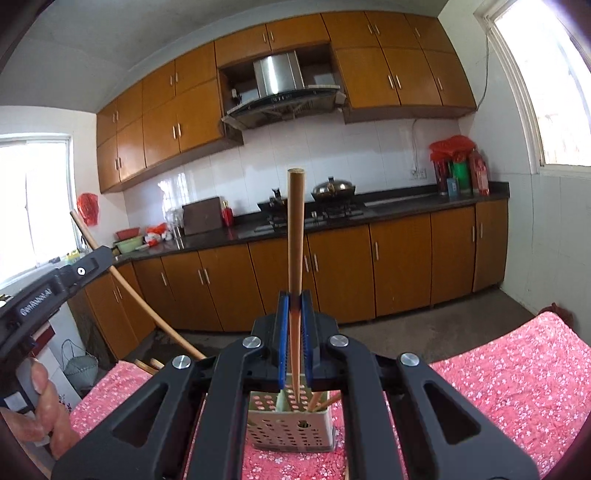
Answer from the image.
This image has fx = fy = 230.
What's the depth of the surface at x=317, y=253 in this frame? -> 1.383 meters from the camera.
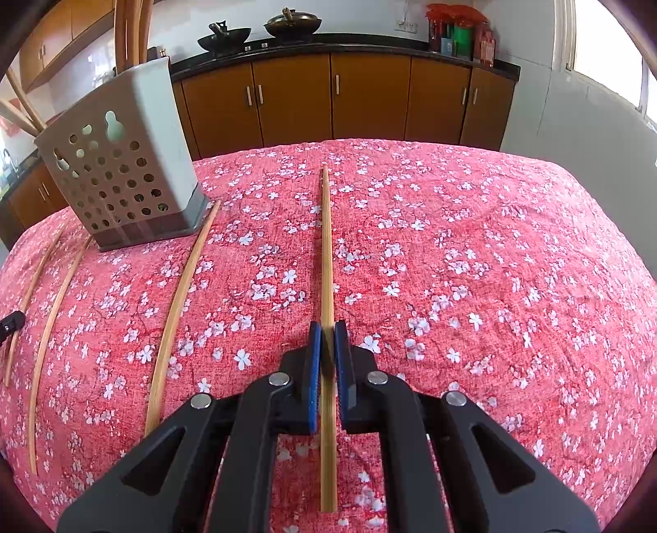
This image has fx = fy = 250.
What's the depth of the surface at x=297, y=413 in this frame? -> 0.063 meters from the camera.
